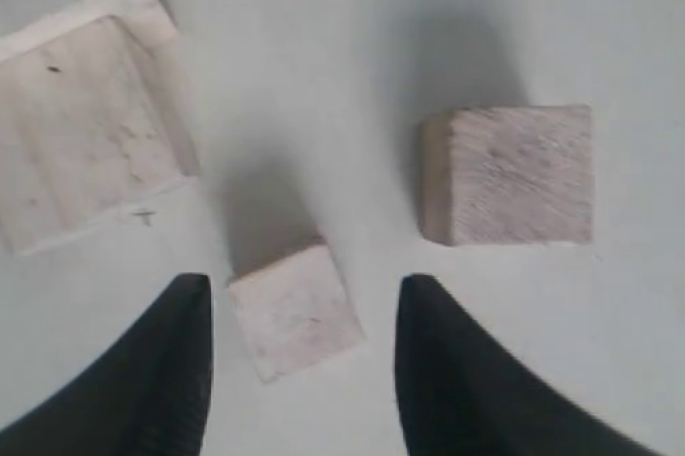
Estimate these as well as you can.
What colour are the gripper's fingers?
Black or very dark grey
need width of the smallest cube at (x=297, y=308)
3.8 centimeters
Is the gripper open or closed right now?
The gripper is open, with a clear gap between its fingers.
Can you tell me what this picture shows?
A close view from above of pale wooden blocks on a light surface, with two dark gripper fingers reaching in from the bottom edge.
I'd like the distance from the camera to the smallest cube at (x=297, y=308).
23.6 centimeters
